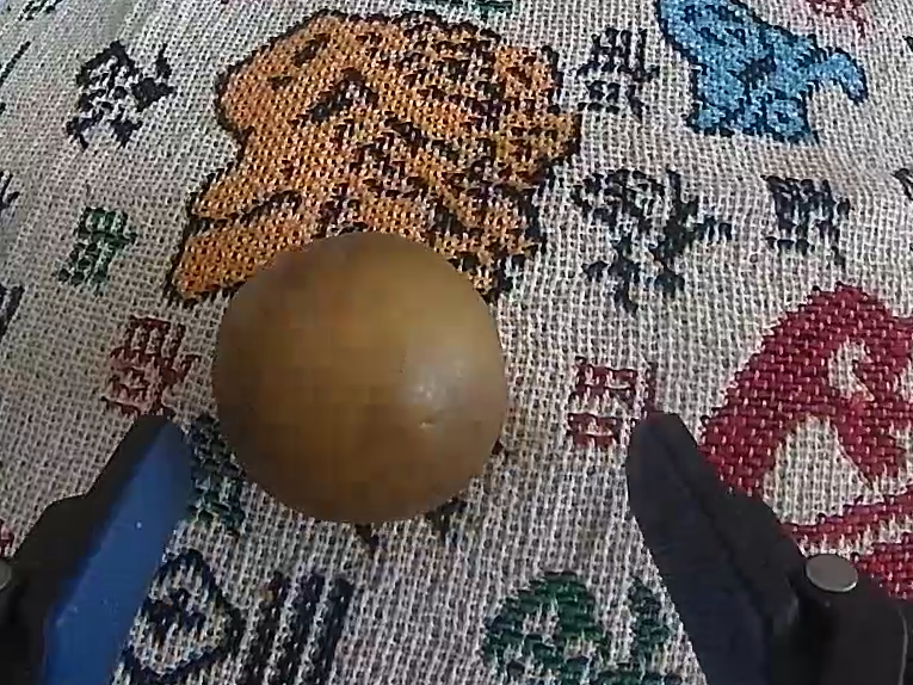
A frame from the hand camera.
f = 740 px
In camera coordinates, the round brown fruit at (x=359, y=375) has a depth of 104 mm.
The breadth of the round brown fruit at (x=359, y=375) is about 47 mm.
The distance from the camera to the patterned cloth at (x=631, y=11) is 183 mm.
